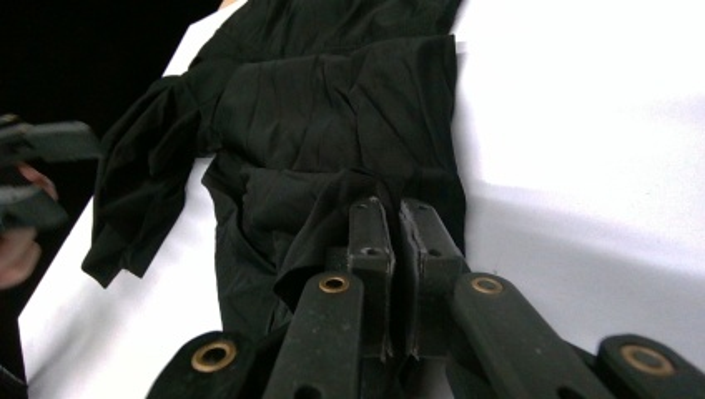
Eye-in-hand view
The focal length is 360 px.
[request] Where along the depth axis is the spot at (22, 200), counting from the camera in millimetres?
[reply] ~192 millimetres
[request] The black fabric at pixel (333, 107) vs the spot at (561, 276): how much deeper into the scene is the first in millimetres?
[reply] ~98 millimetres
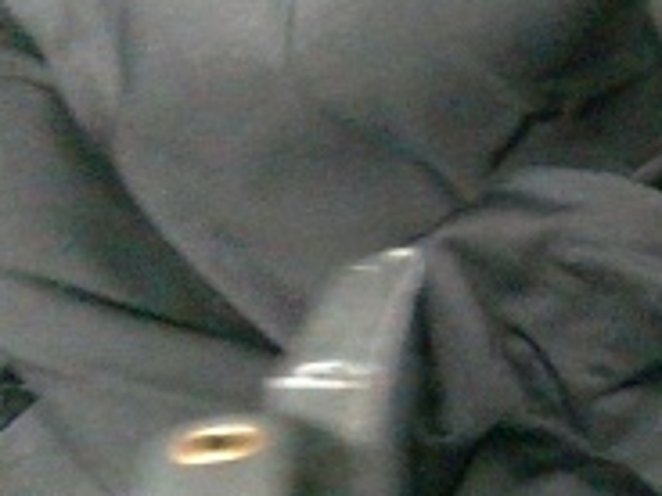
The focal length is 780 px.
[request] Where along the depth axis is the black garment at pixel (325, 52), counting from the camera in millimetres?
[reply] ~107 millimetres
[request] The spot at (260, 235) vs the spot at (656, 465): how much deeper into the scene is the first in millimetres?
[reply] ~33 millimetres
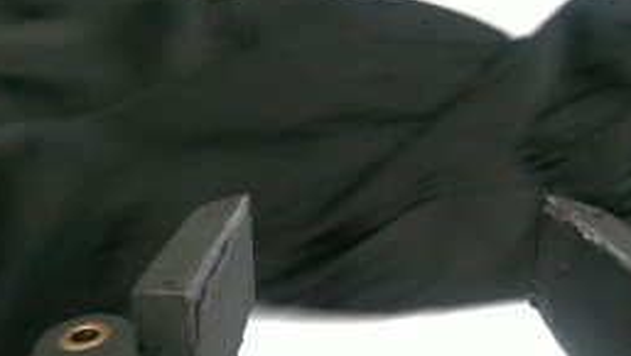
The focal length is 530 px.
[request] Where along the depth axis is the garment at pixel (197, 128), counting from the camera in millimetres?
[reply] ~230 millimetres
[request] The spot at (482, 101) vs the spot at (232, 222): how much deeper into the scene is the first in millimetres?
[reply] ~166 millimetres
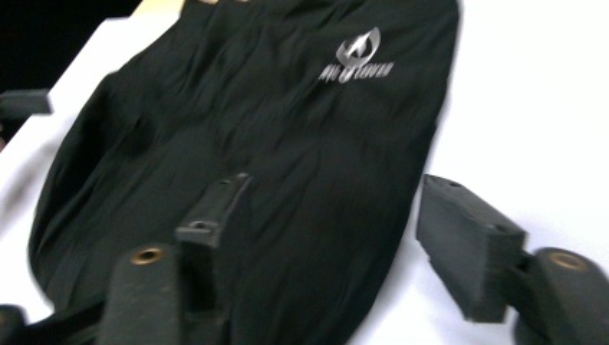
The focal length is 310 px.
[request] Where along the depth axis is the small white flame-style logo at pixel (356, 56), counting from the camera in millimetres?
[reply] ~209 millimetres
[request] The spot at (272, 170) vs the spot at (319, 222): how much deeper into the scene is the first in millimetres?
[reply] ~28 millimetres
